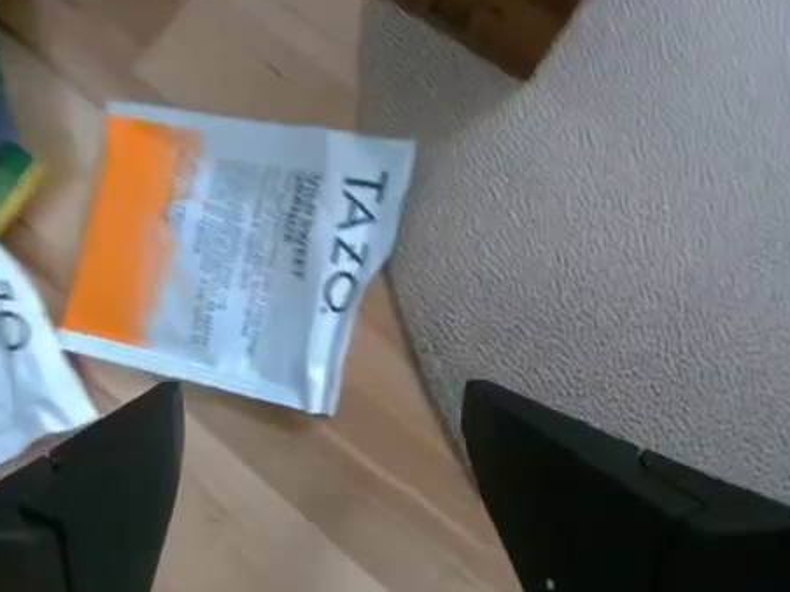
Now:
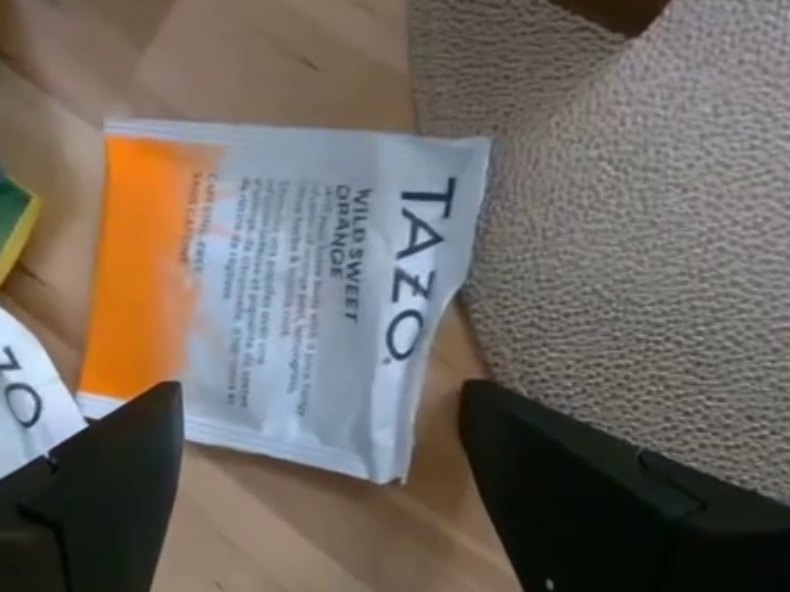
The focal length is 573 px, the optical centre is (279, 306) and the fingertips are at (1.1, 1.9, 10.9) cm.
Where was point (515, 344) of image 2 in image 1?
[426, 307]
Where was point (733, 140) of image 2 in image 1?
[591, 164]
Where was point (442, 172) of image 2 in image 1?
[377, 166]
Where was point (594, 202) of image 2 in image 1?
[491, 201]
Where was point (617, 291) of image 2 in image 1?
[505, 271]
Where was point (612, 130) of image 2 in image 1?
[507, 148]
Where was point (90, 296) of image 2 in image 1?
[80, 244]
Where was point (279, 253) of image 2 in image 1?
[243, 219]
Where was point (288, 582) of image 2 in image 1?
[225, 501]
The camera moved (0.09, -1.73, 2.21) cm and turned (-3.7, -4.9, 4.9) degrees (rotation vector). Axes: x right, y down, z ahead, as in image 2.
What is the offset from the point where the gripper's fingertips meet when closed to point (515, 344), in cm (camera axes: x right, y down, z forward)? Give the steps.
In image 1: (426, 307)
Lens distortion: small
Corrected for the turn = (426, 307) rotated by (3.7, 4.9, -4.9) degrees = (478, 254)
Shift in y = 254 - 344 = -90 px
Pixels from centre = 254 - 306 = -52 px
Depth = (focal length · move down - pixels from centre · move ahead) / shift = (573 · (-1.73) - (-52) · 2.21) / (-90) = (-991.29 - (-114.92)) / (-90) = -876.37 / (-90) = 9.7 cm
Right of the camera = (x - centre x) · depth / focal length = (515 - 279) · 9.7 / 573 = 4.0 cm
Down from the camera = (y - centre y) · depth / focal length = (344 - 306) · 9.7 / 573 = 0.6 cm
Offset = (right, down, depth) - fingertips = (4.0, 0.6, 9.7) - (1.1, 1.9, 10.9) = (2.9, -1.3, -1.2) cm
Would the fingertips close on that exact spot? maybe
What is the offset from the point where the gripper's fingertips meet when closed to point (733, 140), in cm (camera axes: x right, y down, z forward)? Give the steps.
In image 1: (591, 164)
Lens distortion: small
Corrected for the turn = (591, 164) rotated by (3.7, 4.9, -4.9) degrees = (649, 85)
Shift in x = 649 - 733 = -84 px
Pixels from centre = 649 - 279 = 370 px
Depth = (focal length · move right - pixels from centre · move ahead) / shift = (573 · 0.09 - 370 · 2.21) / (-84) = (51.57 - 817.7) / (-84) = -766.13 / (-84) = 9.1 cm
Right of the camera = (x - centre x) · depth / focal length = (733 - 279) · 9.1 / 573 = 7.2 cm
Down from the camera = (y - centre y) · depth / focal length = (140 - 306) · 9.1 / 573 = -2.6 cm
Offset = (right, down, depth) - fingertips = (7.2, -2.6, 9.1) - (1.1, 1.9, 10.9) = (6.1, -4.5, -1.8) cm
Would the fingertips close on that exact spot? no
